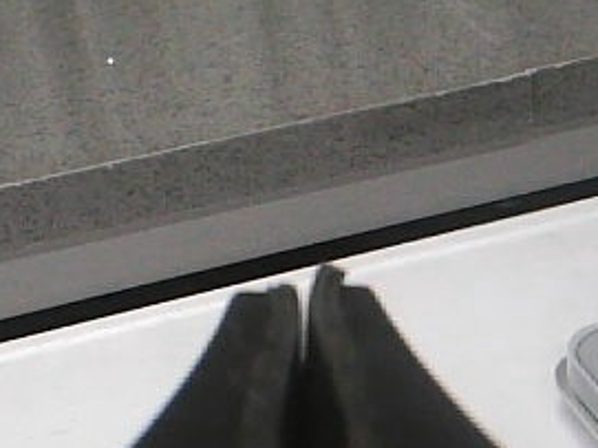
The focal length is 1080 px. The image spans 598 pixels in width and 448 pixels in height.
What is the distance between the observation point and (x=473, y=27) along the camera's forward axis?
0.69 meters

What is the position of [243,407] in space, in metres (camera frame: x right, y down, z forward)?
(-0.005, 0.015, 0.093)

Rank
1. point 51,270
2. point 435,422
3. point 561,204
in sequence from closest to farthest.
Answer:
1. point 435,422
2. point 51,270
3. point 561,204

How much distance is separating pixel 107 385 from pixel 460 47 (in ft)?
0.95

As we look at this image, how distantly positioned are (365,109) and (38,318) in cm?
22.0

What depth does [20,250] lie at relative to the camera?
23.58 inches

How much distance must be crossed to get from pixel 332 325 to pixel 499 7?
0.64 metres

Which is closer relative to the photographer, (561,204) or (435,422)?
(435,422)

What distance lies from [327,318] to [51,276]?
52.3 cm

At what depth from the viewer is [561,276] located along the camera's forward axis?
610 millimetres

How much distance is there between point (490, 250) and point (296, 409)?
54.3 centimetres

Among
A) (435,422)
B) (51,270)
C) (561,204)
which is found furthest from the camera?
(561,204)

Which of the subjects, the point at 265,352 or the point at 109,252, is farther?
the point at 109,252

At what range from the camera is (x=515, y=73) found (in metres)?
0.62

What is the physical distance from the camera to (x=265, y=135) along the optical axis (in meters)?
0.60

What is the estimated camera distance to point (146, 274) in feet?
2.07

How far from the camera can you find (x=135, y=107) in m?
0.64

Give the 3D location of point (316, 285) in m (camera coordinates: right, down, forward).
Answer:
(0.002, 0.007, 0.122)

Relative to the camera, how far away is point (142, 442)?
8.7 cm

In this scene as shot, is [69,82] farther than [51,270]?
Yes

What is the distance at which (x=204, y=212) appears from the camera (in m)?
0.62

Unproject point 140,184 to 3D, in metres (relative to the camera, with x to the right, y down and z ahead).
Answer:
(-0.087, -0.022, 0.592)

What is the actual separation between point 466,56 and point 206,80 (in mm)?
160
